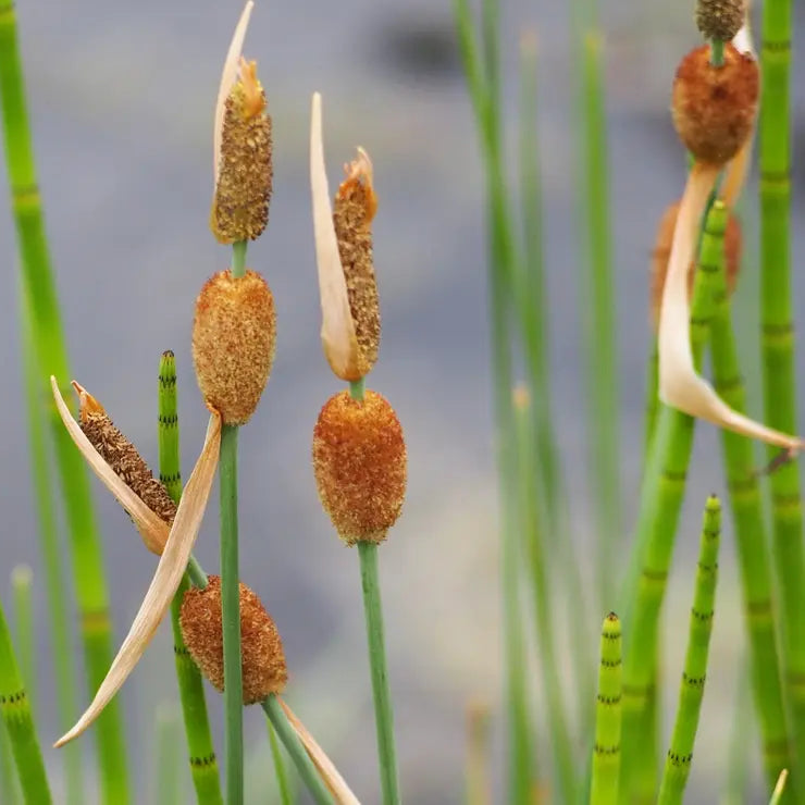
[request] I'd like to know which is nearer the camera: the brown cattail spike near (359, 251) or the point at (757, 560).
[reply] brown cattail spike near (359, 251)
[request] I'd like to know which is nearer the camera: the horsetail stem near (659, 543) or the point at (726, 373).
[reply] horsetail stem near (659, 543)
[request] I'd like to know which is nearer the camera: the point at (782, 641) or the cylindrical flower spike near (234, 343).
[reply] cylindrical flower spike near (234, 343)
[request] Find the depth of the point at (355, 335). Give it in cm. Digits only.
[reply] 40.0
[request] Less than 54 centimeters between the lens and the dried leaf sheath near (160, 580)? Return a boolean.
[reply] true
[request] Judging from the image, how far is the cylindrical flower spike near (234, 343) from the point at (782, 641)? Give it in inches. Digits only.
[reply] 9.6
